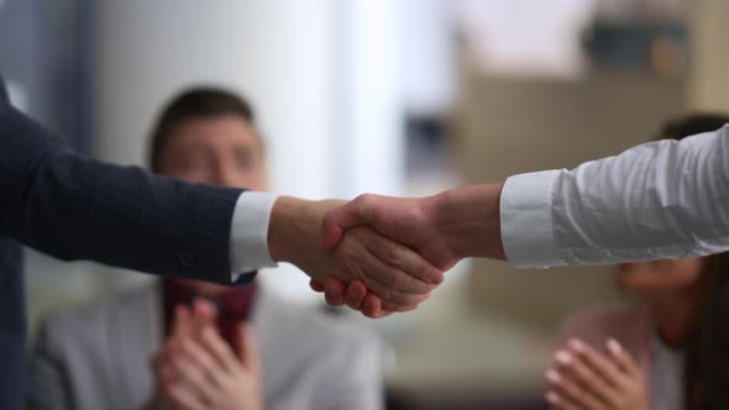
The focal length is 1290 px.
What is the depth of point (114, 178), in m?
1.364
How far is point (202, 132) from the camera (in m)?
1.709
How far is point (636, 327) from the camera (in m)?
1.666
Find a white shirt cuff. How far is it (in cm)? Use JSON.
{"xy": [529, 220], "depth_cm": 130.2}
